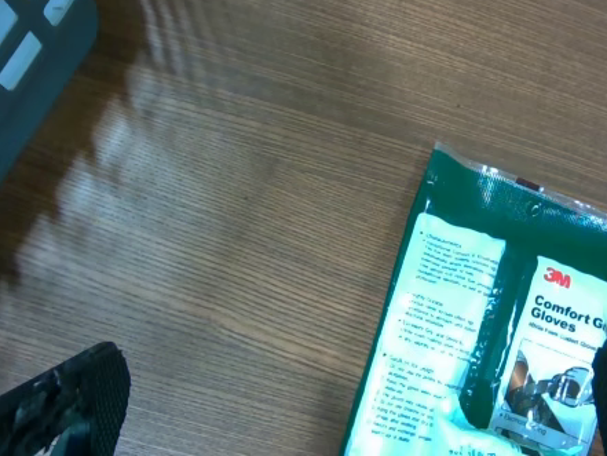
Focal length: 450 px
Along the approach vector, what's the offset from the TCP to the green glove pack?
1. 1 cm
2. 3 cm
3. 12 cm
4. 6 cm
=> 3
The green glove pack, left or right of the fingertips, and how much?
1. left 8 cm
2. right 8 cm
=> 2
